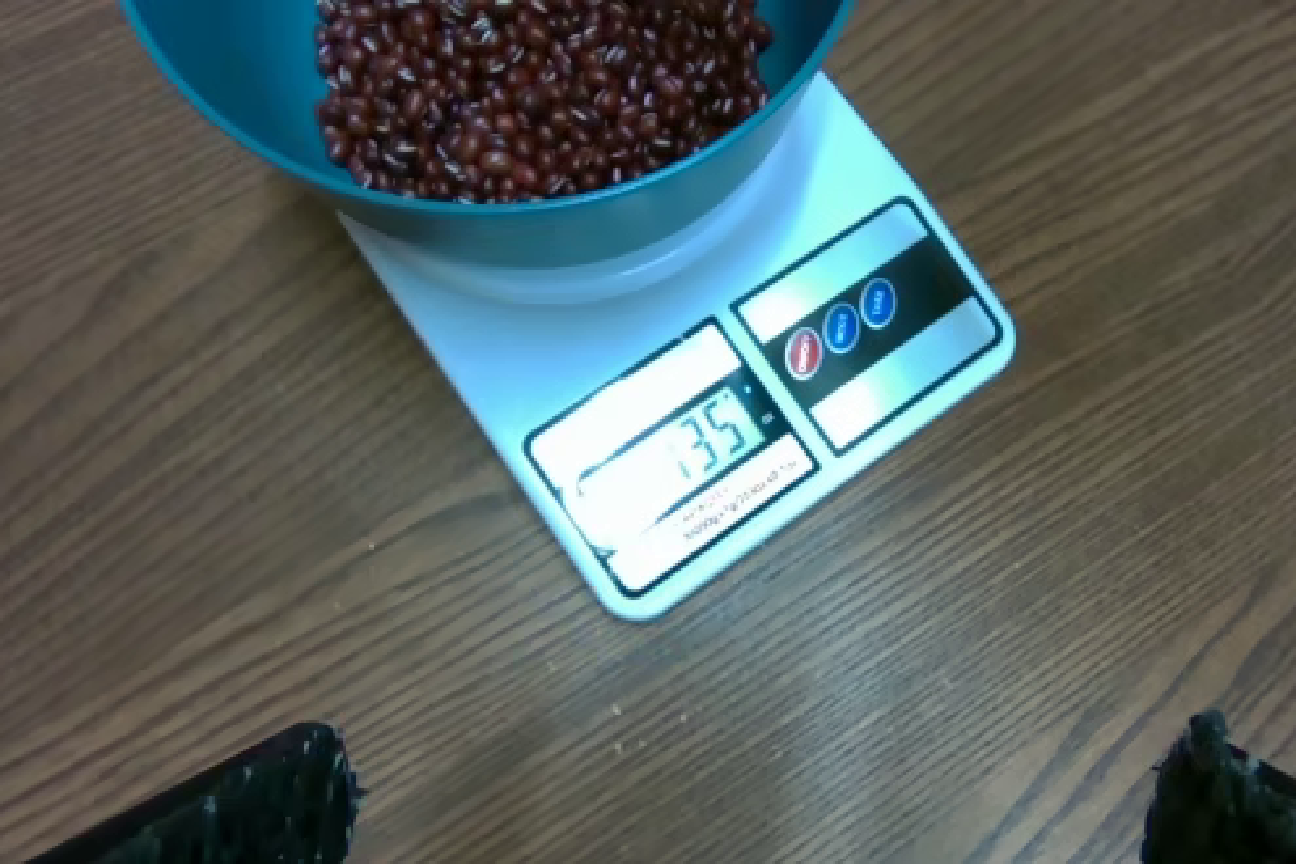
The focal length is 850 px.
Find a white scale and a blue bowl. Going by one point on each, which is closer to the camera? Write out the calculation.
White scale: pixel (692, 378), depth ≈ 24.9 cm
Blue bowl: pixel (231, 48), depth ≈ 20.4 cm
Comparison: 20.4 < 24.9
Closer: blue bowl
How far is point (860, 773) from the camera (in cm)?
24.6
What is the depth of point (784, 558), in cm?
25.9
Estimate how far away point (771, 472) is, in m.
0.248
